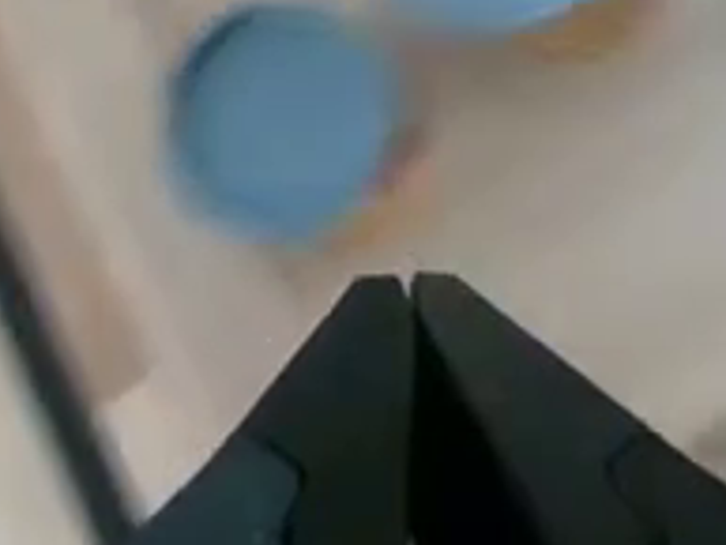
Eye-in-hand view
The camera sees pixel (178, 464) at a depth of 16 inches.
Straight-line distance, pixel (284, 539) to pixel (39, 449): 15 inches.
The depth of pixel (238, 216) exceeds that of pixel (284, 539) by 10 inches.
From the look of it, pixel (494, 434) is 3 inches from the camera.
